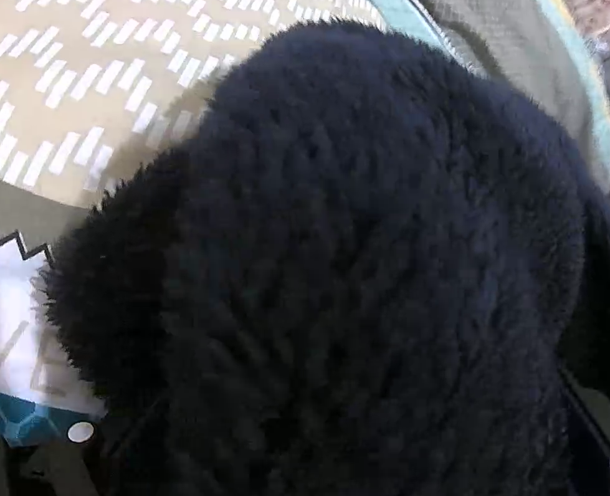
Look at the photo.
Prompt: Distance of pixel [603, 178] from the lens, in inches? A rough figure will do.
Response: approx. 28 inches

Prompt: Calculate the distance from pixel [109, 298] to pixel [452, 15]. I need it in inches. A rough figure will do.
Response: approx. 19 inches

Prompt: Which is nearer to us in this shot, pixel [593, 27] or pixel [233, 33]?
Response: pixel [233, 33]

Prompt: Which is nearer to us in this shot, pixel [452, 15] or pixel [109, 298]?
Response: pixel [109, 298]

Prompt: Work out how far pixel [60, 346] is from the camera's viewpoint. I need it in inches. A rough figure will do.
Response: approx. 3 inches

Prompt: how far is it pixel [233, 33] to pixel [60, 346]
I need it in inches. A rough figure will do.
Response: approx. 6 inches

Prompt: I'm wondering how far pixel [593, 27] is from pixel [85, 344]. I need it in inches. A rough figure will do.
Response: approx. 65 inches

Prompt: Tell me the distance from the viewpoint to pixel [85, 344]. I need it in inches. A rough figure will do.
Response: approx. 3 inches

